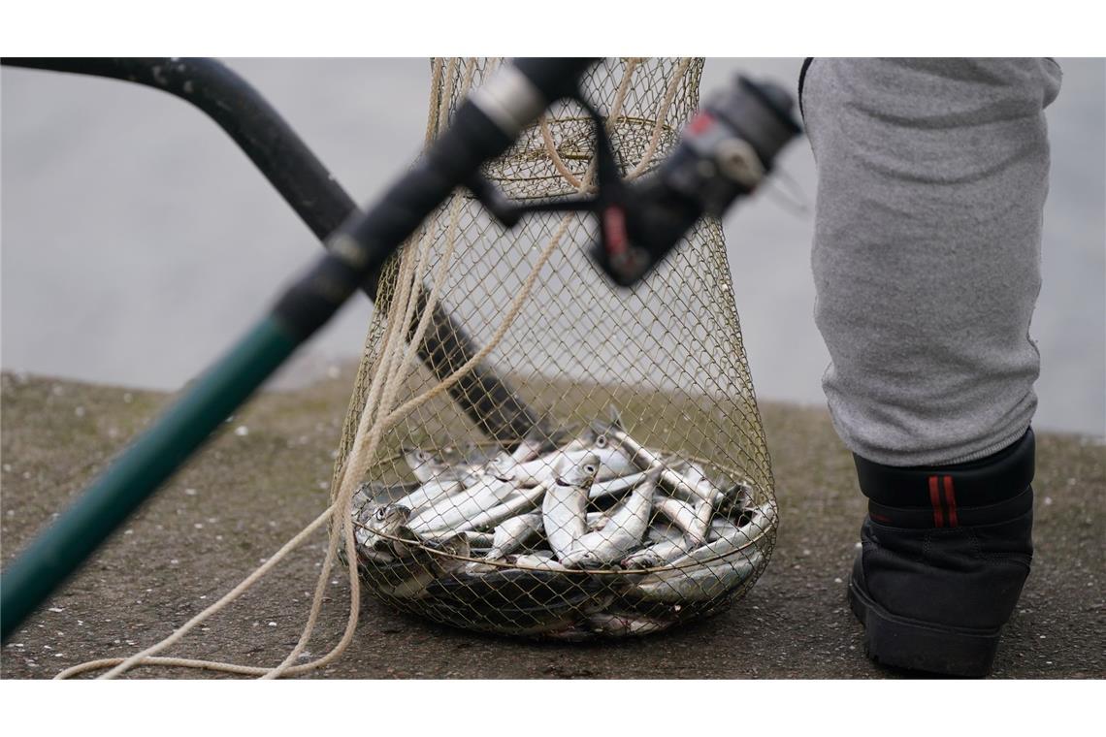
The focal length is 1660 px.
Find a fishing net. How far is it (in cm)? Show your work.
Position in the image: (560, 399)
Endpoints: (555, 633), (600, 63)
Size in pixels = √((600 − 555)² + (633 − 63)²) = 572 px
Real size ≈ 42.0 cm
Depth = focal length × real size ÷ size in pixels = 1660 × 42.0 ÷ 572 = 121.9 cm
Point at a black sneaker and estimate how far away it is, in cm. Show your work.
Position in the image: (943, 558)
Endpoints: (903, 666), (1027, 430)
Size in pixels = √((1027 − 903)² + (666 − 430)²) = 267 px
Real size ≈ 17.9 cm
Depth = focal length × real size ÷ size in pixels = 1660 × 17.9 ÷ 267 = 111.3 cm
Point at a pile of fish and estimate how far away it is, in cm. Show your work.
Position in the image: (560, 536)
Endpoints: (357, 536), (772, 529)
Size in pixels = √((772 − 357)² + (536 − 529)²) = 415 px
Real size ≈ 30.0 cm
Depth = focal length × real size ÷ size in pixels = 1660 × 30.0 ÷ 415 = 120.0 cm
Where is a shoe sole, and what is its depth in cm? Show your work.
Position in the image: (922, 641)
Endpoints: (853, 612), (990, 664)
Size in pixels = √((990 − 853)² + (664 − 612)²) = 147 px
Real size ≈ 9.9 cm
Depth = focal length × real size ÷ size in pixels = 1660 × 9.9 ÷ 147 = 111.8 cm
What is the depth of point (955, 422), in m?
1.077
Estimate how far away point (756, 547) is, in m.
1.215
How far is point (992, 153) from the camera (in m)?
1.035
